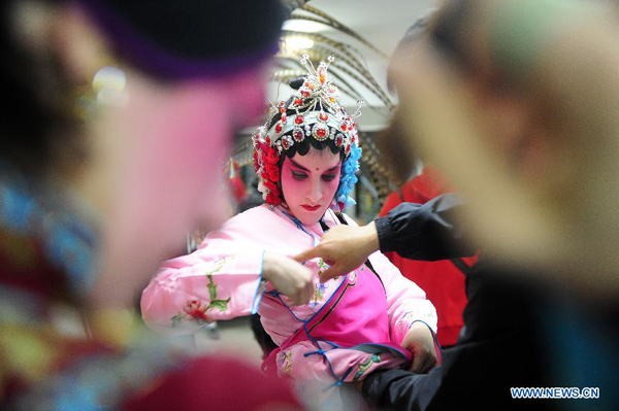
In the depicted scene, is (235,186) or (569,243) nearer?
(569,243)

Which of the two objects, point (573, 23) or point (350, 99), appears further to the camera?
point (350, 99)

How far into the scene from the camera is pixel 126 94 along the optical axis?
2.22 feet

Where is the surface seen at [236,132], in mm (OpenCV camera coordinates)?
(-99, -100, 785)

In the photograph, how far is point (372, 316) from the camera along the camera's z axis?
3.29ft

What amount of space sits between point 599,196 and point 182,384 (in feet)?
1.91

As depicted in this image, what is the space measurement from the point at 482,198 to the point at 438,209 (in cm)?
7

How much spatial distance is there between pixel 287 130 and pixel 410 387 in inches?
17.6

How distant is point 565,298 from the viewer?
764 millimetres

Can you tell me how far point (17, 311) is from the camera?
0.64m

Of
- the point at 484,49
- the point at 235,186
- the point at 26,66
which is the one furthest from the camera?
the point at 235,186

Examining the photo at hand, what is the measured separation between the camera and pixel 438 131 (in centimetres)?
79

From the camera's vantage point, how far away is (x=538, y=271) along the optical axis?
2.48ft

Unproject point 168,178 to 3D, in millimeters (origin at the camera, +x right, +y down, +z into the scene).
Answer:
(-171, -33, 703)

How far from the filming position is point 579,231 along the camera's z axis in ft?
2.45

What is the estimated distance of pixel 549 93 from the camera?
74 centimetres

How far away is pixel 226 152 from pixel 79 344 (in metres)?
0.30

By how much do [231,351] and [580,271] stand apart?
47 centimetres

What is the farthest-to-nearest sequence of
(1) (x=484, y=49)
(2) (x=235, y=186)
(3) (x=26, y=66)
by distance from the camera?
(2) (x=235, y=186), (1) (x=484, y=49), (3) (x=26, y=66)

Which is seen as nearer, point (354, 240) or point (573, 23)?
point (573, 23)

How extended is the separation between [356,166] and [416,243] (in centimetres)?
23

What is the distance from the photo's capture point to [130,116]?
0.68 metres

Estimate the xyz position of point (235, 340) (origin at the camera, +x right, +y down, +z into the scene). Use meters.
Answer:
(-0.10, 0.19, 0.81)
